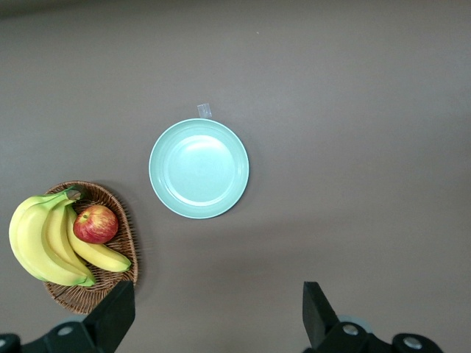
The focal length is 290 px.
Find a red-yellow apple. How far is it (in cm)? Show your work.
Pixel: (96, 226)
Edge pixels: (81, 240), (110, 211)
Size in pixels = sqrt((110 - 81)^2 + (240 - 211)^2) = 41 px
Real size: about 7.3 cm
Distance = focal length * real size / size in pixels = 290 * 7.3 / 41 = 51.6 cm
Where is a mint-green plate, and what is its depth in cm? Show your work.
Pixel: (199, 163)
Edge pixels: (149, 168), (249, 168)
Size in pixels = 249 - 149 = 100 px
Real size: about 19.9 cm
Distance = focal length * real size / size in pixels = 290 * 19.9 / 100 = 57.7 cm
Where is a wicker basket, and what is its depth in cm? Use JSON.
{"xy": [81, 299], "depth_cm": 60.2}
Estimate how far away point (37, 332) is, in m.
0.628
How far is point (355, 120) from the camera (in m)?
0.567
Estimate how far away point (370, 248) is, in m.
0.581
